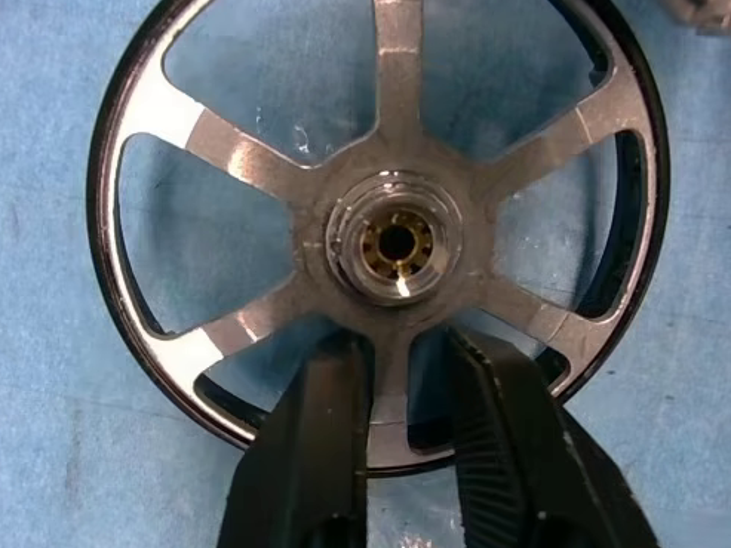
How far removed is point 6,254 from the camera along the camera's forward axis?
0.111 meters

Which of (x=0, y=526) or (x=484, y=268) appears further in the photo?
(x=0, y=526)

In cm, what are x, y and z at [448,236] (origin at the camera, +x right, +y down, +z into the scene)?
(1.3, -0.6, 9.1)

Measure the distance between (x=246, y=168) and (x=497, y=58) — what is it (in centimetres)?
5.1

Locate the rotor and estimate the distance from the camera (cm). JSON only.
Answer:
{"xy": [381, 208], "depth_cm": 8.9}

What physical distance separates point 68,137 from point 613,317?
0.346 feet

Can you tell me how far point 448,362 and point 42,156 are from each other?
86 millimetres

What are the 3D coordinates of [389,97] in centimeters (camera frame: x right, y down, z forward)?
(0.4, -2.6, 8.8)

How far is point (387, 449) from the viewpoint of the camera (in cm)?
10.4

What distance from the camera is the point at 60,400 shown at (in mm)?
112

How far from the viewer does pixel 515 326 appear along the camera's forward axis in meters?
0.097

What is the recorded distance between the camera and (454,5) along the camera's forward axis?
107 millimetres

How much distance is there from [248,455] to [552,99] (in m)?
0.082

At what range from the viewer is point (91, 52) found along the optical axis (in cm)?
11.0

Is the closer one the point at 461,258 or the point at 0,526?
the point at 461,258

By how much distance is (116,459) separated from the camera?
11.3cm

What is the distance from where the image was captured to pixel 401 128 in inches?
3.50
